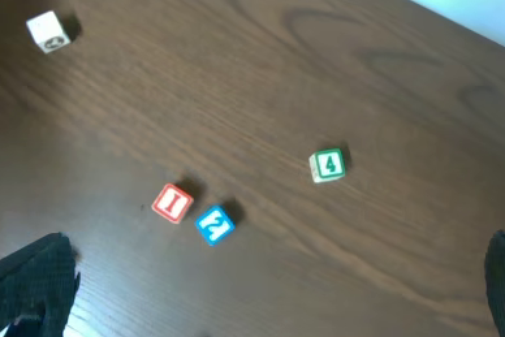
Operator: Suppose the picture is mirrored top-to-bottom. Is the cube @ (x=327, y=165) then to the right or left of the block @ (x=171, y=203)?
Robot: right
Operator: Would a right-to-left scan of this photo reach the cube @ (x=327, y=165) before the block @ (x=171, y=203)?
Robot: yes
